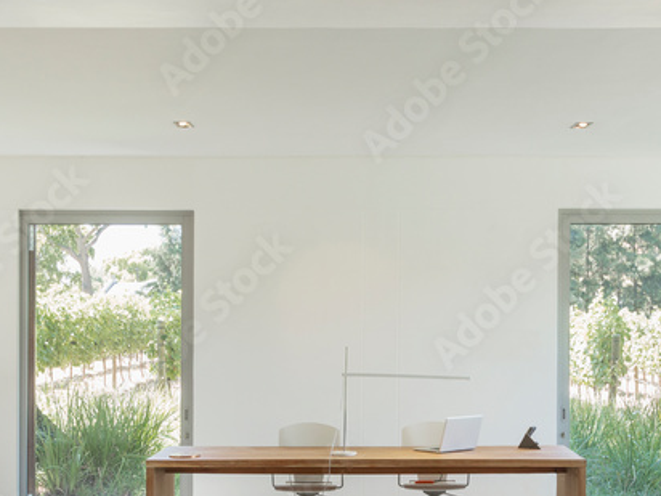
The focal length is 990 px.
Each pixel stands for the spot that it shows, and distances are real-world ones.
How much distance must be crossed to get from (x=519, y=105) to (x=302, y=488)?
273 centimetres

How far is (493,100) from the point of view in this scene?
576cm

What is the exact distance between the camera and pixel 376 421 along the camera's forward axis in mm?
7662

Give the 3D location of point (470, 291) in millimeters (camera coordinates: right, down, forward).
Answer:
(1109, 348, 7749)

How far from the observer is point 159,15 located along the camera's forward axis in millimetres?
3355

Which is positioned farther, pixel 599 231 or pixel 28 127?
pixel 599 231

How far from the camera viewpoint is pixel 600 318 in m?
7.80

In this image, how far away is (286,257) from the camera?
7750 millimetres

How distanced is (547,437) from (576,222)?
5.66 feet

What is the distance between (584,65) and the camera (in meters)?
4.95

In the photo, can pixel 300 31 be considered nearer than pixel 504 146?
Yes

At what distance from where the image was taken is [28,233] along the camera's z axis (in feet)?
25.6

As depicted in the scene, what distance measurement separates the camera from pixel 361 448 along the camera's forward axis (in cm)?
669

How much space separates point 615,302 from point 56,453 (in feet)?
15.0

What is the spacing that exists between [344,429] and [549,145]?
2549mm

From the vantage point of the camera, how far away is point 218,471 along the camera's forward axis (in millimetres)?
5820

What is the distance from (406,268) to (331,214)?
731mm

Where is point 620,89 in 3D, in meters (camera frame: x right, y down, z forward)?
(1.58, -0.86, 5.42)

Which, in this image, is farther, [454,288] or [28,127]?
[454,288]

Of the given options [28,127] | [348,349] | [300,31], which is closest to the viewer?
[300,31]

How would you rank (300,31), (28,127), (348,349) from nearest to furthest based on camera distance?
1. (300,31)
2. (28,127)
3. (348,349)

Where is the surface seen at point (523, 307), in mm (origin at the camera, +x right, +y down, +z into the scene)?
(1532, 476, 7759)

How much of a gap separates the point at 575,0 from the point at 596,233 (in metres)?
4.95
